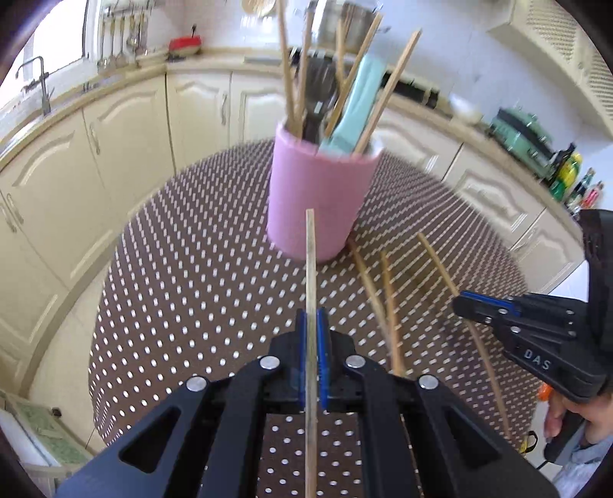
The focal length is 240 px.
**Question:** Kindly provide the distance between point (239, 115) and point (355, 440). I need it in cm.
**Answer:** Roughly 95.1 centimeters in a straight line.

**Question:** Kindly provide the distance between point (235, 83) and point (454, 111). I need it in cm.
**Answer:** Roughly 78.3 centimeters in a straight line.

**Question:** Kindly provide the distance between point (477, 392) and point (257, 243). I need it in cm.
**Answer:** Roughly 24.8 centimeters in a straight line.

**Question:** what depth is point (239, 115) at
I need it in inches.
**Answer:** Maybe 29.4 inches.

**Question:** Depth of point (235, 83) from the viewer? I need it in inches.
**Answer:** Roughly 25.4 inches.

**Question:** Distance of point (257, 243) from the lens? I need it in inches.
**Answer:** Roughly 8.0 inches from the viewpoint.

